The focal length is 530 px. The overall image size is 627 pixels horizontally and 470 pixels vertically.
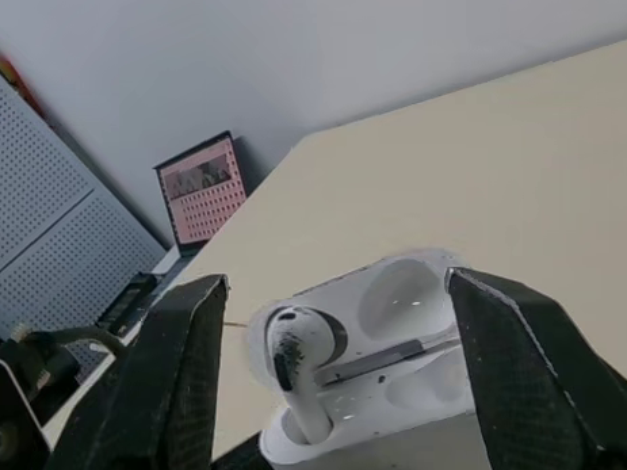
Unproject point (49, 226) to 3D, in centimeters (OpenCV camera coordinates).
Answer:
(-68.5, -2.1, 134.3)

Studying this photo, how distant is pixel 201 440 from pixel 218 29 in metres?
0.867

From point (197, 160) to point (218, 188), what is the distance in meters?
0.083

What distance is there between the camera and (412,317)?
0.354 ft

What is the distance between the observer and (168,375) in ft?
0.217

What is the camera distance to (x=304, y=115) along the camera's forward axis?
88.1 cm

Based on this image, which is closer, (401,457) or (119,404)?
(119,404)

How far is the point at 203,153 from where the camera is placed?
1046 millimetres

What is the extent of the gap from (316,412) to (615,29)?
0.617 m

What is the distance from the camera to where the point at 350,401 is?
0.102 metres

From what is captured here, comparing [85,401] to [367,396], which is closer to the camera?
[85,401]

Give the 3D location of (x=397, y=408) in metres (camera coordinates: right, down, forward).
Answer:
(0.016, 0.032, 0.099)

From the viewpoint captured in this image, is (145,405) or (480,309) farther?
(480,309)

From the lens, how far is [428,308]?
0.355ft

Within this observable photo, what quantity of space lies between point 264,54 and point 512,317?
2.706 feet

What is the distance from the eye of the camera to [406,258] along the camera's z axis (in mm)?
111

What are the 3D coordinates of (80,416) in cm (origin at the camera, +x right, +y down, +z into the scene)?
(-2.9, 2.2, 6.3)

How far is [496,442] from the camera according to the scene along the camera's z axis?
8.4 cm

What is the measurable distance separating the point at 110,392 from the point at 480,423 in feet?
0.195

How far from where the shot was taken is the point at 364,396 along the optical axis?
102 millimetres

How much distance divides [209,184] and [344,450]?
0.994 metres
